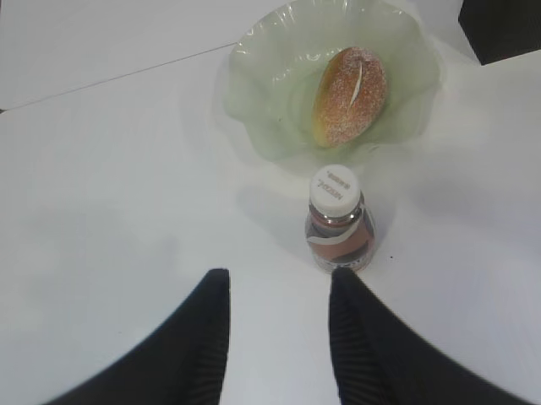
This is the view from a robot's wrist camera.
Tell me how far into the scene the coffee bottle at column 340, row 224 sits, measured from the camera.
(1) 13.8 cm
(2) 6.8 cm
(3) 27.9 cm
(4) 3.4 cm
3
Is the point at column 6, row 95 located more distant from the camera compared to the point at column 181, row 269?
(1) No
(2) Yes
2
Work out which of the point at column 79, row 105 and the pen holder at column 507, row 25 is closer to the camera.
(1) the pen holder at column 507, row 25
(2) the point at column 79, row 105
1
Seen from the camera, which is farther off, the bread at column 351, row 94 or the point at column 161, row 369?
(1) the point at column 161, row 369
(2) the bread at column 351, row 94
2
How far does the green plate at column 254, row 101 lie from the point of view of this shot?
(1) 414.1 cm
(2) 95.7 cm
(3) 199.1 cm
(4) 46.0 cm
4
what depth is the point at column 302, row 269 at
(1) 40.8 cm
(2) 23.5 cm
1
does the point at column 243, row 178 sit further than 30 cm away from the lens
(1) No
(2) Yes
2
